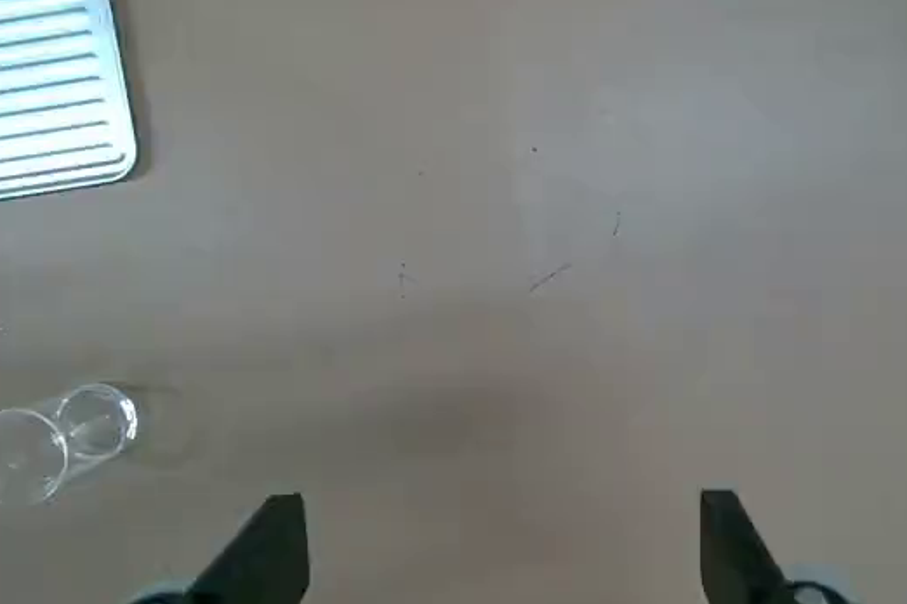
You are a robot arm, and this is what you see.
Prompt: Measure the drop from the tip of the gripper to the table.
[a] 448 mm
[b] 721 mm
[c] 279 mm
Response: [a]

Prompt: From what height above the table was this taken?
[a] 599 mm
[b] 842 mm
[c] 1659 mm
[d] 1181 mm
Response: [a]

